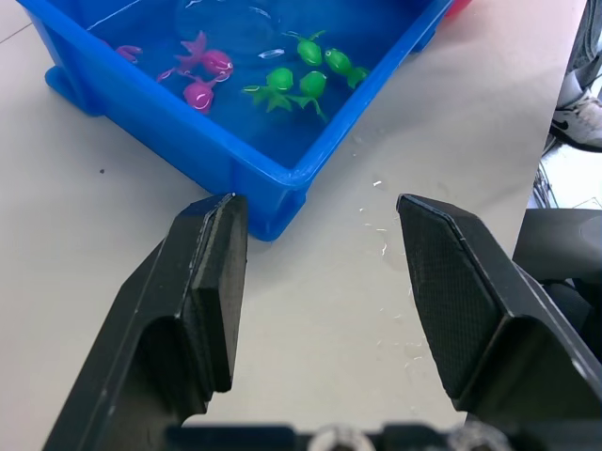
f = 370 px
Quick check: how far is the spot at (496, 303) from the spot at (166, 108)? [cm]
15.7 cm
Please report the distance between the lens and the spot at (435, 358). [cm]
7.6 cm
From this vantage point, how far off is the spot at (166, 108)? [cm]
16.7 cm
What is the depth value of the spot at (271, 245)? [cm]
22.9 cm
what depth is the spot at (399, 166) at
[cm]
27.7 cm
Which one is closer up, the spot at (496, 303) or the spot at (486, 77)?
the spot at (496, 303)
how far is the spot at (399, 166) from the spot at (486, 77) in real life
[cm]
16.4 cm
